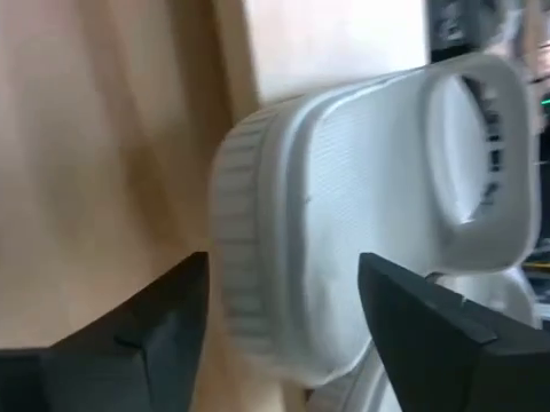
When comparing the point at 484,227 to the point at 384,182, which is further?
the point at 484,227

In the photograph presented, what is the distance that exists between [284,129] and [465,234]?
0.144 metres

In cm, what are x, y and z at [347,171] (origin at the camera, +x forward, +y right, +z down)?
(13.3, 2.5, -1.2)

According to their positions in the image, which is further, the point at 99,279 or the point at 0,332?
the point at 99,279

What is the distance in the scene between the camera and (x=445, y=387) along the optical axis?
70 mm

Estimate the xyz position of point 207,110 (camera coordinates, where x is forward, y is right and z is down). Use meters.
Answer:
(0.163, -0.030, -0.042)

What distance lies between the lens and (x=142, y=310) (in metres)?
0.068

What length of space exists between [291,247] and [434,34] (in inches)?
119.04

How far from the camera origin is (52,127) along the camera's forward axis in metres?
0.112

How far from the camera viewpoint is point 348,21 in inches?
7.03

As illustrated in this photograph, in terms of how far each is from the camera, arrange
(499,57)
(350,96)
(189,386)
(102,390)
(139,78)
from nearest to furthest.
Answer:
(102,390)
(189,386)
(350,96)
(139,78)
(499,57)

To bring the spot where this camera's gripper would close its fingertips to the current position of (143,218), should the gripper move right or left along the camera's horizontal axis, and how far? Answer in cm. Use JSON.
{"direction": "left", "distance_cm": 5.5}

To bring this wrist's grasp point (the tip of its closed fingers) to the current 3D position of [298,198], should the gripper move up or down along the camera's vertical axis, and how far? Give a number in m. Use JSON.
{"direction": "up", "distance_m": 0.020}

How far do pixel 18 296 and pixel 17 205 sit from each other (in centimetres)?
2.7

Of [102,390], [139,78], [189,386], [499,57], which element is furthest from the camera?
[499,57]

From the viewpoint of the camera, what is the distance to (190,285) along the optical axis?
0.080 metres

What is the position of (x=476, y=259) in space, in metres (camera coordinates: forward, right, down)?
(0.186, 0.098, 0.026)

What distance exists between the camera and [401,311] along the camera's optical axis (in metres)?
0.085

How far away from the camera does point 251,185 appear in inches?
3.44

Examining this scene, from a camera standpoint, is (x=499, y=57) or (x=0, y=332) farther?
(x=499, y=57)

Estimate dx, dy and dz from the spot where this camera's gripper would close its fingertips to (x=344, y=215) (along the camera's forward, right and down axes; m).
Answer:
(0.022, 0.019, -0.014)

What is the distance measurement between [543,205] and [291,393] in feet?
10.561

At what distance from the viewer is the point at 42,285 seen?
0.365 ft

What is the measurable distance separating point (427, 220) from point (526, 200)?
4.3cm

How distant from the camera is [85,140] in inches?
4.75

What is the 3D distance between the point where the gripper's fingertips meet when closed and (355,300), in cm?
3.3

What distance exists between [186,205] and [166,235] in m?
0.016
